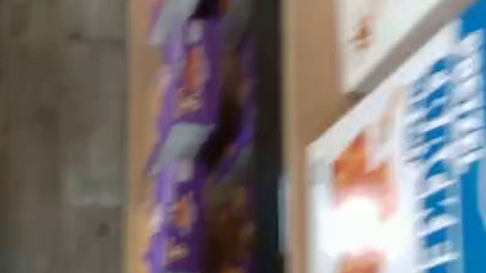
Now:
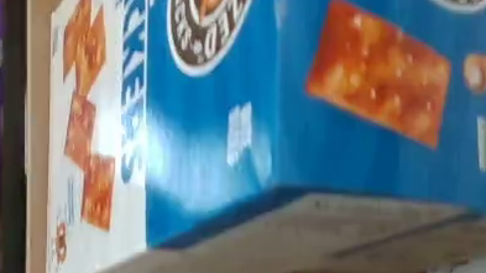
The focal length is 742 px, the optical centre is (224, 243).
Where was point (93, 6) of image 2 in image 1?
[372, 154]
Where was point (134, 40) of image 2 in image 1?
[438, 200]
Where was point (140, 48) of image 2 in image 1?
[449, 211]
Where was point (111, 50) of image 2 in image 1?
[405, 202]
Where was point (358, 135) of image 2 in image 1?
out of view
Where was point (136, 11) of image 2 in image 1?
[440, 174]
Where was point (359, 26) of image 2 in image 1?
out of view
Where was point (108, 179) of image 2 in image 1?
out of view
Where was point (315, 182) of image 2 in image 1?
out of view
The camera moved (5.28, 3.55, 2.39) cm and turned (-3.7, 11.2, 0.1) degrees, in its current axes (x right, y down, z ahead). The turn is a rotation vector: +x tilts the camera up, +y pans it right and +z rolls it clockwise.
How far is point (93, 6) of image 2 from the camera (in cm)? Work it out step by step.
Match in image 1: (372, 154)
Lens distortion: small
With the camera's turn undone = (372, 154) rotated by (3.7, -11.2, -0.1) degrees = (226, 107)
Disparity in x = 226 - 93 = 133 px
Pixels from centre = 226 - 224 = 2 px
Depth = (focal length * move right - pixels from centre * move ahead) / disparity = (742 * 5.28 - 2 * 2.39) / 133 = (3917.76 - 4.78) / 133 = 3912.98 / 133 = 29.4 cm
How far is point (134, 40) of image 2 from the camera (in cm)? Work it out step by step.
Match in image 1: (438, 200)
Lens distortion: small
With the camera's turn undone = (438, 200) rotated by (3.7, -11.2, -0.1) degrees = (288, 154)
Disparity in x = 288 - 134 = 154 px
Pixels from centre = 288 - 224 = 64 px
Depth = (focal length * move right - pixels from centre * move ahead) / disparity = (742 * 5.28 - 64 * 2.39) / 154 = (3917.76 - 152.96) / 154 = 3764.8 / 154 = 24.4 cm
